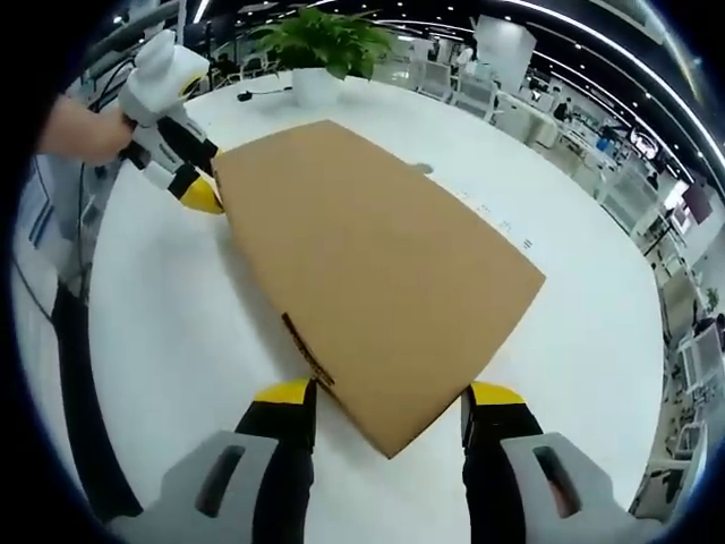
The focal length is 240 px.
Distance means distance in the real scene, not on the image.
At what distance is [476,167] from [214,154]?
18.05 inches

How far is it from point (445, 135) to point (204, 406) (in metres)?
0.675

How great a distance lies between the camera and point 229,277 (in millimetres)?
213

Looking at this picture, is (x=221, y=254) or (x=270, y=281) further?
(x=221, y=254)

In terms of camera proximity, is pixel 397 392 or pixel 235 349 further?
pixel 235 349

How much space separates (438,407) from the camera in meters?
0.094

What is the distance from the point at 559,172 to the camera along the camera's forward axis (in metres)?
0.582

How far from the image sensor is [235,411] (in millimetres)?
144

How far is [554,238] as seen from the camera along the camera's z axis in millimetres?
338

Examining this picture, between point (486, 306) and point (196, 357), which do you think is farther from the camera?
point (196, 357)

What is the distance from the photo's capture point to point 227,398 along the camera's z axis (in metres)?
0.149

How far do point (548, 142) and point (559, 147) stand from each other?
422 mm

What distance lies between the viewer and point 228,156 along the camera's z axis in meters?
0.188

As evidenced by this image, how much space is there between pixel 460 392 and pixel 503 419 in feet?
0.103

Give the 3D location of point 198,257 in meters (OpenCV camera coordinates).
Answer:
(-0.213, -0.022, 0.219)

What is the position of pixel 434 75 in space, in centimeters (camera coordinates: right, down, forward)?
(65.7, -249.2, 212.7)

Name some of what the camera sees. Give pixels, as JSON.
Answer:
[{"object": "green potted plant", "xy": [323, 45]}]

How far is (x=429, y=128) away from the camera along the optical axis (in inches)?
20.80
